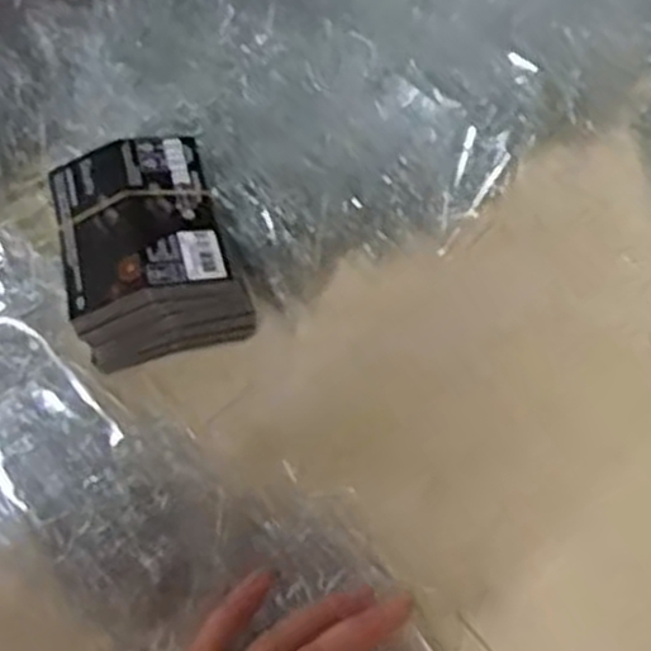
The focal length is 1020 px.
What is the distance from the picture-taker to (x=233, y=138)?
53.0 cm

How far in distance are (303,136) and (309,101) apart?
0.031m

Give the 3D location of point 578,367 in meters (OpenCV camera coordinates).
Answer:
(0.125, 0.021, 0.502)

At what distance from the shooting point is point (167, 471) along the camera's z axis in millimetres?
453

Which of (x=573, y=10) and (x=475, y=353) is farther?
(x=573, y=10)

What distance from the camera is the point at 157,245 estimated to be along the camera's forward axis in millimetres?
468

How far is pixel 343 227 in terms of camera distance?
0.522m

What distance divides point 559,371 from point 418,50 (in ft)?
0.662

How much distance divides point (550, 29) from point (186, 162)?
22.0 centimetres

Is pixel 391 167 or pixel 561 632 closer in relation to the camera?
pixel 561 632

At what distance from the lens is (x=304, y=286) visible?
0.520 m

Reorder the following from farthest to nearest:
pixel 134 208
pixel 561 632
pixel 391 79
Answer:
pixel 391 79 → pixel 134 208 → pixel 561 632

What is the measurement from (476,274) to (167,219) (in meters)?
0.164

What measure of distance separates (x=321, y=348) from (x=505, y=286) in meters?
0.102

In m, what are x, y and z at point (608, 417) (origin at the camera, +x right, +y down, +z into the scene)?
(0.136, 0.044, 0.487)

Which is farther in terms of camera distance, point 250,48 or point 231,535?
point 250,48

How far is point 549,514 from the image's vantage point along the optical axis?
0.463 m

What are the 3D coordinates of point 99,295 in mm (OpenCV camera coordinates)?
(-102, -14, 463)

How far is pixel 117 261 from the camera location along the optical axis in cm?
46.9

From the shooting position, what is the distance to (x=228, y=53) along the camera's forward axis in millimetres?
568

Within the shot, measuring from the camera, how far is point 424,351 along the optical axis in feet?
1.668

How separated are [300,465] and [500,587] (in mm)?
106

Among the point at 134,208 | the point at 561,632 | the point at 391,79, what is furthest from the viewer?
the point at 391,79
